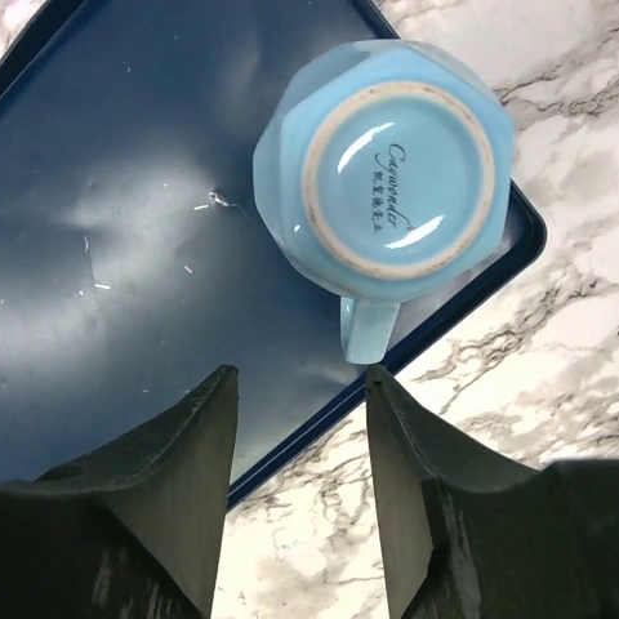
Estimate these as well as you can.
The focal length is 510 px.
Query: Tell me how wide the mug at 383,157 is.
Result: 6.6 centimeters
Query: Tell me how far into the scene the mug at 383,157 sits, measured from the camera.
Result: 12.3 centimeters
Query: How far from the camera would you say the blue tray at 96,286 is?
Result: 24.3 centimeters
